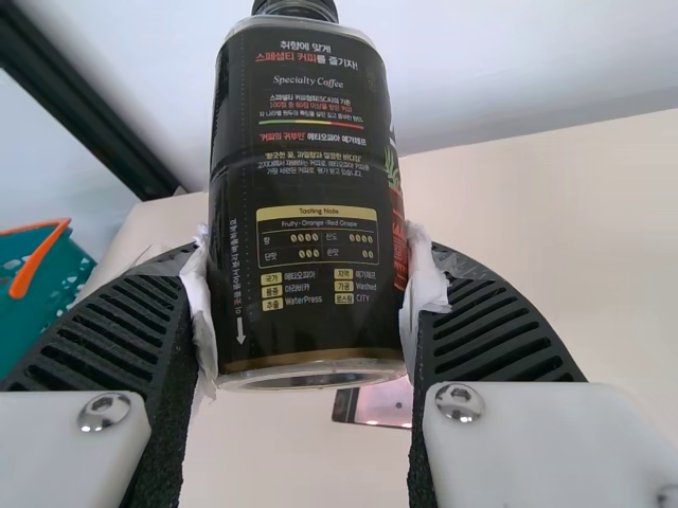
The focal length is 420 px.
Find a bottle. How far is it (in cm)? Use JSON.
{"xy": [302, 191], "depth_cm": 9.9}
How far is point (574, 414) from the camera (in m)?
0.061
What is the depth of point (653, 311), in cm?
23.1
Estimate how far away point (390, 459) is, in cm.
24.2
